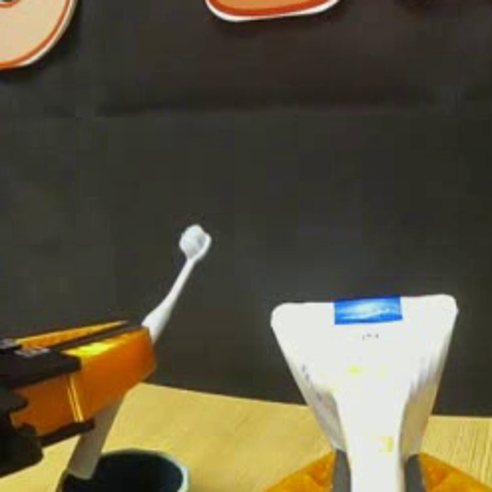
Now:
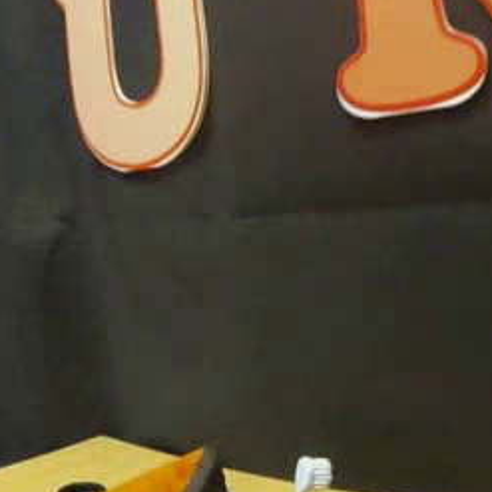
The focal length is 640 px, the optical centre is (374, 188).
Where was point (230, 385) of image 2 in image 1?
[89, 277]
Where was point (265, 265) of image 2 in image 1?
[125, 164]
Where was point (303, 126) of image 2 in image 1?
[169, 26]
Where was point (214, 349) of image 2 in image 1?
[73, 249]
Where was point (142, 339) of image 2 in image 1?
[3, 242]
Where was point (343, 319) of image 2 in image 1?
[199, 216]
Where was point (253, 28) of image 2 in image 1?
out of view
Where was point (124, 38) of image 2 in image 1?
out of view
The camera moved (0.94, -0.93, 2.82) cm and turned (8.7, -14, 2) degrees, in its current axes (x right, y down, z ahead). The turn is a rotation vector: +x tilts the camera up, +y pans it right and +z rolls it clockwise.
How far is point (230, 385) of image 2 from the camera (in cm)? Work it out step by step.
Match in image 1: (89, 277)
Lens distortion: too large to triangulate
Estimated depth ≈ 57.0 cm
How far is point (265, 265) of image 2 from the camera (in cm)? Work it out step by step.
Match in image 1: (125, 164)
Lens distortion: too large to triangulate
Estimated depth ≈ 52.7 cm
